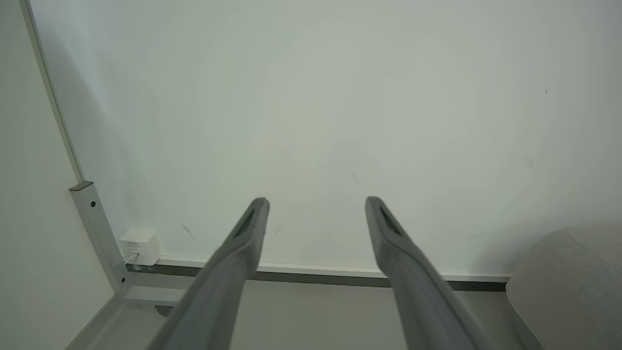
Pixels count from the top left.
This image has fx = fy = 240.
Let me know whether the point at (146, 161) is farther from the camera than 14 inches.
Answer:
Yes.
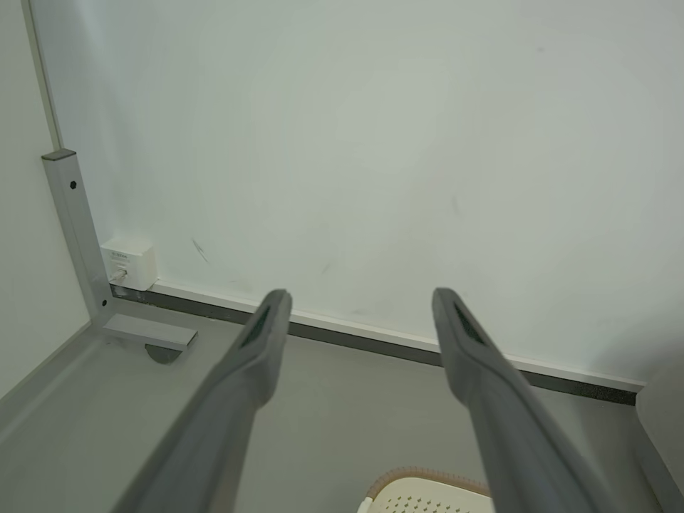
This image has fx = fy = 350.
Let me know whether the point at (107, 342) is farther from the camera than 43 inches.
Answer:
No.
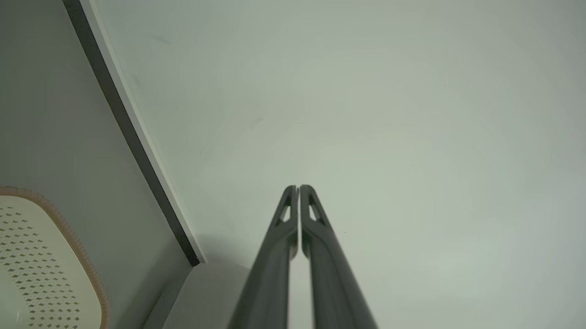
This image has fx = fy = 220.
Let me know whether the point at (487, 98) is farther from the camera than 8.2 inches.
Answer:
Yes.
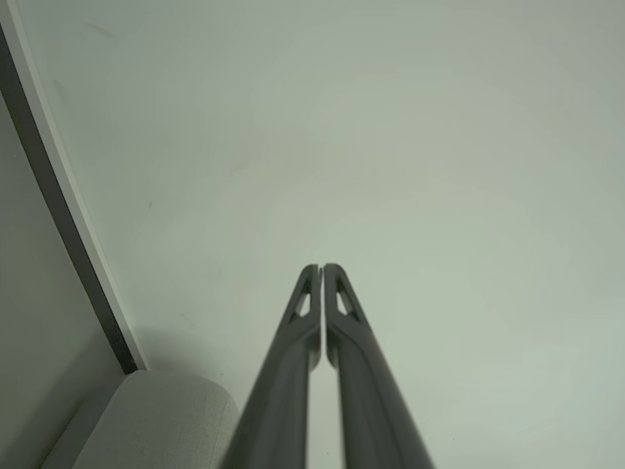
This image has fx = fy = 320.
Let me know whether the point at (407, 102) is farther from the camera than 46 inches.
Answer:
No.
